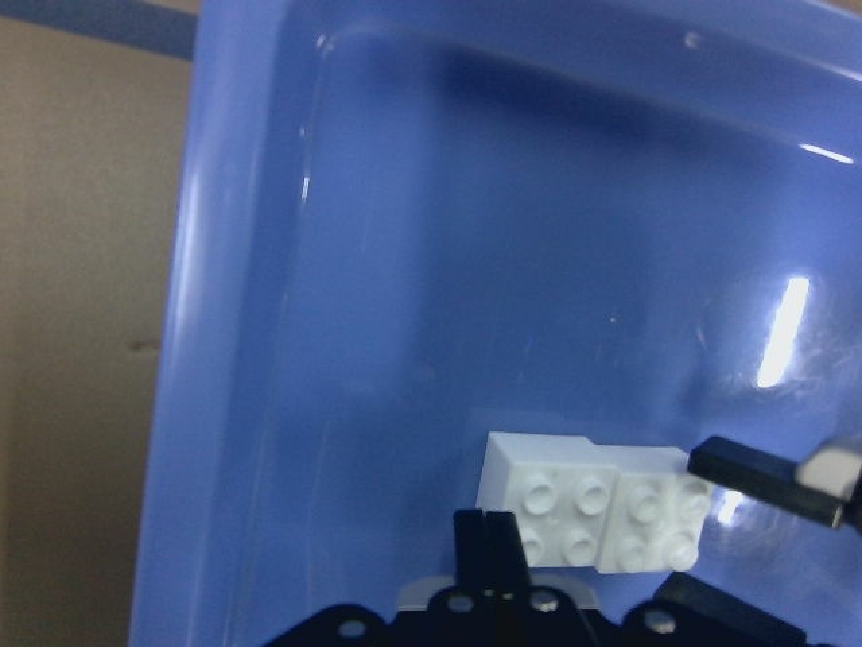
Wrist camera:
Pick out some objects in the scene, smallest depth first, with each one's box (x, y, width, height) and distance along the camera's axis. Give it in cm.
blue plastic tray: [132, 0, 730, 646]; 15.8 cm
white toy brick: [477, 433, 234, 140]; 16.8 cm

